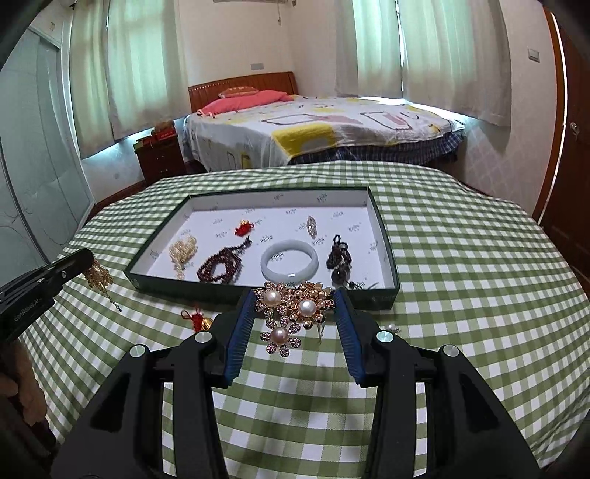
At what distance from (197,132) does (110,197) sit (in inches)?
57.94

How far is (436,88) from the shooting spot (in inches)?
43.71

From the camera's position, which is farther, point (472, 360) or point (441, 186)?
point (441, 186)

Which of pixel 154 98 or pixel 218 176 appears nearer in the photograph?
pixel 218 176

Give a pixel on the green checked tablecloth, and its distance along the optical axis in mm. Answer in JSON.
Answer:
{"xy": [479, 276], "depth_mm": 222}

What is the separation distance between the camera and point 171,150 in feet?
6.193

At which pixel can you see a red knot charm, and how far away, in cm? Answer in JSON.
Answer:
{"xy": [195, 317], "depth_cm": 21.4}

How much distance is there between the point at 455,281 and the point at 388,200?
0.201 meters

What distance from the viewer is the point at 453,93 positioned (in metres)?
1.015

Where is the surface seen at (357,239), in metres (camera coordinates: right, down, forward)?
(0.085, 0.002, 0.305)

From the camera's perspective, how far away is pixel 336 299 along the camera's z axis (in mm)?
112

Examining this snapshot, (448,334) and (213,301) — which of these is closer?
(448,334)

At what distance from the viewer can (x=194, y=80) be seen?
1930 mm

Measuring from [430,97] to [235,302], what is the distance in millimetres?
1788

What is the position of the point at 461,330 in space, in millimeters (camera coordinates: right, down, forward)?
(172, 96, 174)

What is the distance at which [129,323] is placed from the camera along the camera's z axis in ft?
0.705

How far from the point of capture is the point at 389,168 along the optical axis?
54.0 cm

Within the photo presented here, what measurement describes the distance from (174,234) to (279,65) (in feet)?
9.800

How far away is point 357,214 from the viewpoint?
13.87 inches
